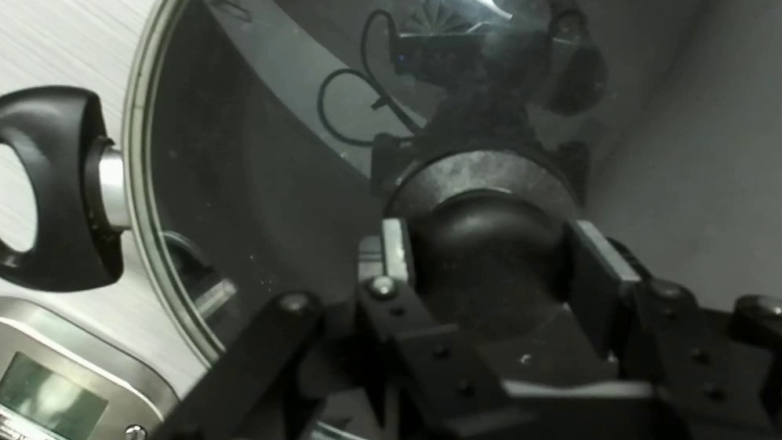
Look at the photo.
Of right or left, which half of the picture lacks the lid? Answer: Left.
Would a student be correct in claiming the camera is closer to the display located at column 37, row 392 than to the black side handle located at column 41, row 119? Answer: No.
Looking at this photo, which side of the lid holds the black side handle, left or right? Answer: Left.
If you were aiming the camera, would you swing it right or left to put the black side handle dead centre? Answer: Left.
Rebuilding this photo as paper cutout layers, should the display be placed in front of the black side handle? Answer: No.
